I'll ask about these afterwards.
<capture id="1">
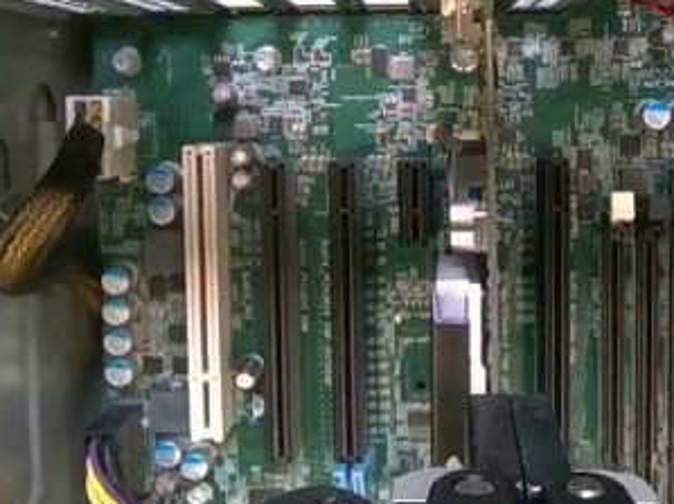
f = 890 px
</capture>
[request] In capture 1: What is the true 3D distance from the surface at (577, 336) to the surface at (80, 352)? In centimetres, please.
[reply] approx. 14.9 centimeters
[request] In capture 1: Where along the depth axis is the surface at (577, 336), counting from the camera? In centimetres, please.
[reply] approx. 26.5 centimeters
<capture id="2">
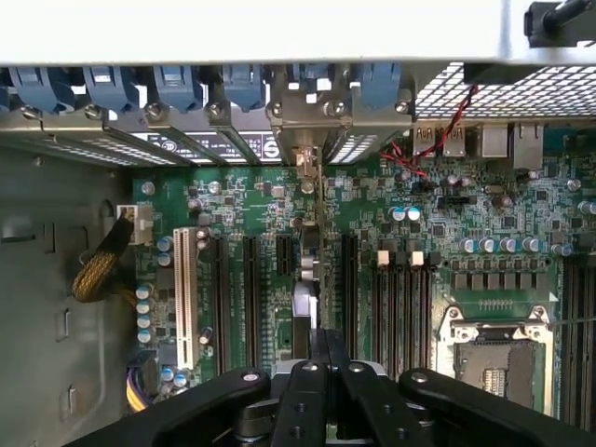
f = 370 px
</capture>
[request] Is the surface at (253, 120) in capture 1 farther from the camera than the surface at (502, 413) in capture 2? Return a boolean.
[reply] true
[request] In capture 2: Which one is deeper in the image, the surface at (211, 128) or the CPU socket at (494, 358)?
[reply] the CPU socket at (494, 358)
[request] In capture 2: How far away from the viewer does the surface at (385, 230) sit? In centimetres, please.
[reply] approx. 23.1 centimeters
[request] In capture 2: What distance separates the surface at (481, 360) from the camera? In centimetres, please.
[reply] approx. 23.4 centimeters
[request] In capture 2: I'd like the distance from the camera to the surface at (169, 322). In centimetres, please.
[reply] approx. 23.3 centimeters
